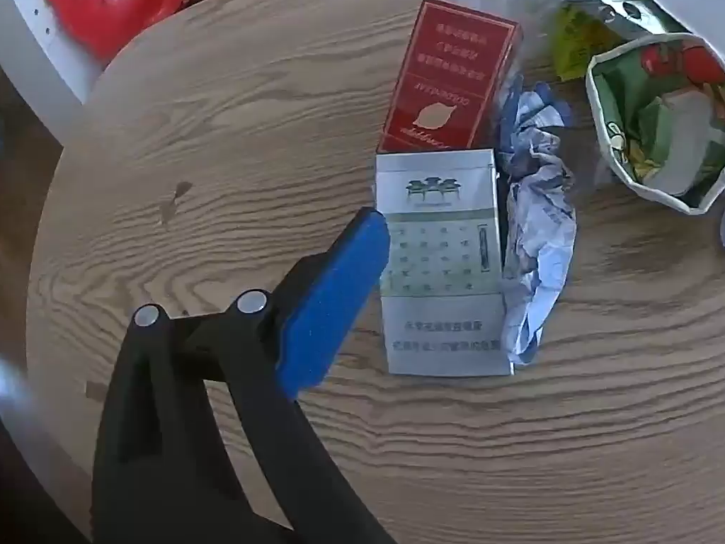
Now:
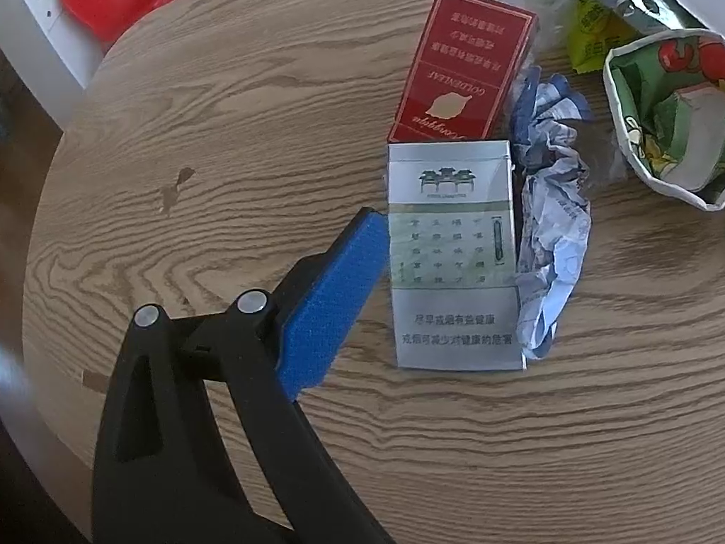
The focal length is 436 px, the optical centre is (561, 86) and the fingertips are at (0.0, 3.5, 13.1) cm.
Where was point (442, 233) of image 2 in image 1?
[429, 241]
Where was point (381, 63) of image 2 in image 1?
[372, 75]
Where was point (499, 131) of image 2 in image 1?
[484, 140]
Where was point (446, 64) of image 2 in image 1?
[431, 75]
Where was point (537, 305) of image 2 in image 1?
[522, 311]
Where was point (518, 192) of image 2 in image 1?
[503, 199]
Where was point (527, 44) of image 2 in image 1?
[511, 53]
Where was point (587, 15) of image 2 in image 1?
[570, 23]
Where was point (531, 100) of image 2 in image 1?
[514, 109]
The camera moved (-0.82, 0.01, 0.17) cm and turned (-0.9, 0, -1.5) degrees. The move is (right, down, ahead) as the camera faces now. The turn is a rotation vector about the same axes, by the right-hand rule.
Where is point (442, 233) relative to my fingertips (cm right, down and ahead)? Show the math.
Same point in image 1: (429, 241)
Lens distortion: too large to triangulate
Depth by eye ~ 17.5 cm
Right of the camera ~ -5.1 cm
Down from the camera ~ 6.3 cm
From the fingertips = (right, down, depth) - fingertips = (-5.1, 6.3, 17.5) - (0.0, 3.5, 13.1) = (-5.1, 2.8, 4.4) cm
Is that point where the fingertips would close? no
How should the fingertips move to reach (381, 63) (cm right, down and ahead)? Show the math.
Same point in image 1: (372, 75)
Lens distortion: small
With the camera's turn undone = (372, 75) rotated by (0.9, 0, 1.5) degrees = (372, 63)
Disparity in x = 372 - 381 = -9 px, too small to triangulate
Depth by eye ~ 28.1 cm
Right of the camera ~ -12.3 cm
Down from the camera ~ -1.6 cm
From the fingertips = (right, down, depth) - fingertips = (-12.3, -1.6, 28.1) - (0.0, 3.5, 13.1) = (-12.3, -5.1, 15.0) cm
Is that point where the fingertips would close? no
